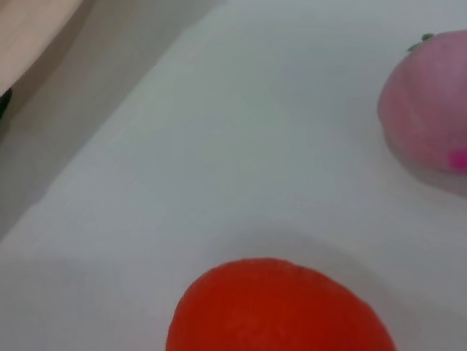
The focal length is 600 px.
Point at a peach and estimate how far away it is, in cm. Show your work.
Location: (433, 111)
Edge pixels: (425, 40), (425, 166)
Size in pixels = 166 − 40 = 126 px
Physical size ≈ 5.7 cm
Depth = focal length × physical size ÷ size in pixels = 600 × 5.7 ÷ 126 = 27.1 cm
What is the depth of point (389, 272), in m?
0.262
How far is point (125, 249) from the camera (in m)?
0.291
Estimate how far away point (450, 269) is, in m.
0.257
